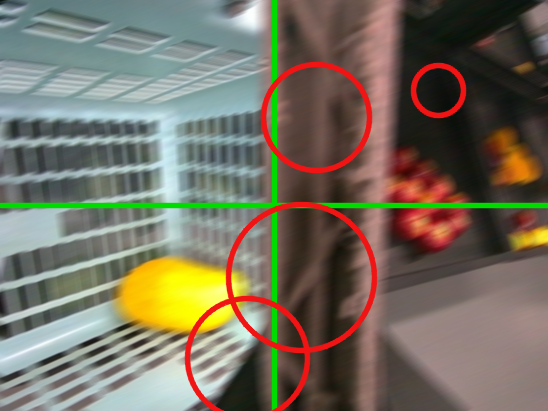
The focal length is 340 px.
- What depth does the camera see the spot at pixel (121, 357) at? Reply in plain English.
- Depth: 271 millimeters.
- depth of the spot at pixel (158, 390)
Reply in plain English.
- The spot at pixel (158, 390) sits about 242 millimeters away.
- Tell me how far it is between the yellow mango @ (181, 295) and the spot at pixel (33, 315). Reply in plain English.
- Roughly 118 millimeters.
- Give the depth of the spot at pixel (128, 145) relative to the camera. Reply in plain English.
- Around 323 millimeters.
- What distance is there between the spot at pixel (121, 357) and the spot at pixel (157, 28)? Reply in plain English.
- Around 242 millimeters, point to point.
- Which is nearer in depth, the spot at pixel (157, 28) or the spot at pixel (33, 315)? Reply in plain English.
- The spot at pixel (157, 28) is closer to the camera.
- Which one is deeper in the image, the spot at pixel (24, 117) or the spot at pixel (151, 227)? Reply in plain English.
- That would be the spot at pixel (151, 227).
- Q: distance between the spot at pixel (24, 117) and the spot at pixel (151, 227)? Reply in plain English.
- I'd say 138 millimeters.
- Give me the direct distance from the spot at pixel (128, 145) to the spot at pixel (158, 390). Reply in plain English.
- Approximately 213 millimeters.
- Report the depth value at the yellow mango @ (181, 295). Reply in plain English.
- 290 millimeters from the camera.
